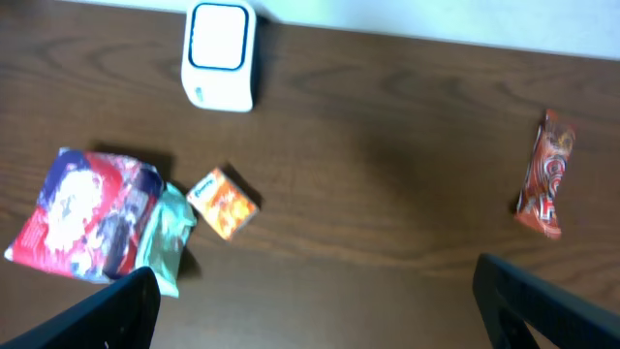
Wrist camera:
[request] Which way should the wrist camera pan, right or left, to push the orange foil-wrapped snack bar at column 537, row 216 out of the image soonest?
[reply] Left.
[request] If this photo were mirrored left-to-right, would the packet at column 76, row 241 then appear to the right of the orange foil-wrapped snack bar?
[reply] Yes.
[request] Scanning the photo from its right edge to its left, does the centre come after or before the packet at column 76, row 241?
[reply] Before.
